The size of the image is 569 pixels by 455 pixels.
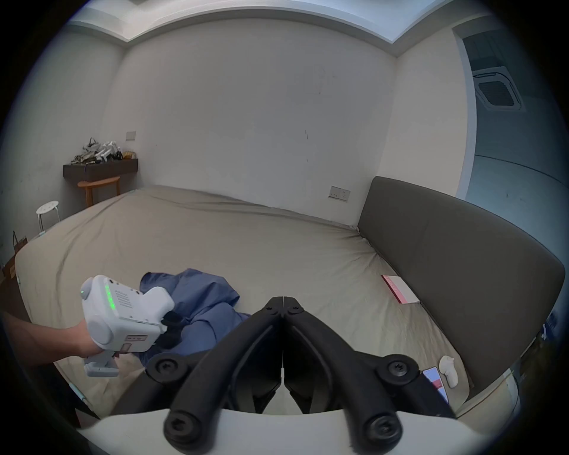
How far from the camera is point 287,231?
101.2 cm

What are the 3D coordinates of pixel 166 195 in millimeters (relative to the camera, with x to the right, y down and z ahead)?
(-924, -252, 1094)

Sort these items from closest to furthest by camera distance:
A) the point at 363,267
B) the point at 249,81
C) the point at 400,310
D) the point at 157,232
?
the point at 400,310 → the point at 157,232 → the point at 363,267 → the point at 249,81

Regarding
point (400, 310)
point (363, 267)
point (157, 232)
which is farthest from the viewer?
point (363, 267)

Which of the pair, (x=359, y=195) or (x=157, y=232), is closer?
(x=157, y=232)

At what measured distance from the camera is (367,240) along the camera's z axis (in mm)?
1209

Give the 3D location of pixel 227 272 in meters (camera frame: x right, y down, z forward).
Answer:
(-0.200, 0.156, 0.555)

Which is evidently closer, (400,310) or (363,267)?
(400,310)

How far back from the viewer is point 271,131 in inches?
46.35

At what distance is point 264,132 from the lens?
1182 millimetres

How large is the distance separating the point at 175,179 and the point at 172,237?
3.144 feet

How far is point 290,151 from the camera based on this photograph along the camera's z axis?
1.239 m

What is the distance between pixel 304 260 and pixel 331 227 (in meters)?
0.647

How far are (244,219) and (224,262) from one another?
0.478 meters

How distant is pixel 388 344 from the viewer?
373 millimetres

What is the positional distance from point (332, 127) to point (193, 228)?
1.236 metres

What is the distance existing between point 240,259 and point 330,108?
1.290 m

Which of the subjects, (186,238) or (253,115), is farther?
(253,115)

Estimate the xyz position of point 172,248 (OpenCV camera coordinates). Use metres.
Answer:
(-0.450, 0.085, 0.578)

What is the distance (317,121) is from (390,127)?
2.168 ft

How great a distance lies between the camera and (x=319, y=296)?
1.804ft

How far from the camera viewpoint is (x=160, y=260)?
19.48 inches

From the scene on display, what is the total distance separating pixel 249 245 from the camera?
29.92 inches
